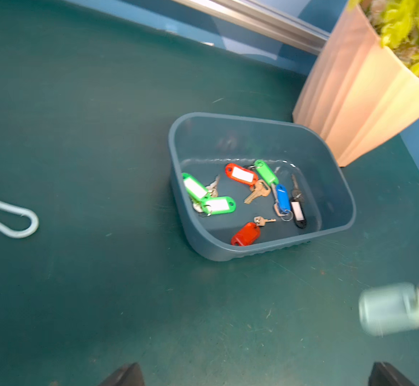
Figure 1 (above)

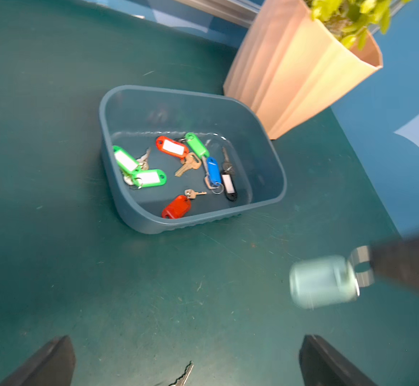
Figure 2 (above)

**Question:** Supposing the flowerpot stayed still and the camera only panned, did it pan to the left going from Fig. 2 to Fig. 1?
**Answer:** yes

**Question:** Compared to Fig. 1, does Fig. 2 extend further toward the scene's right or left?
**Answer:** right

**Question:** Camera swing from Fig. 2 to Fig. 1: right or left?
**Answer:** left

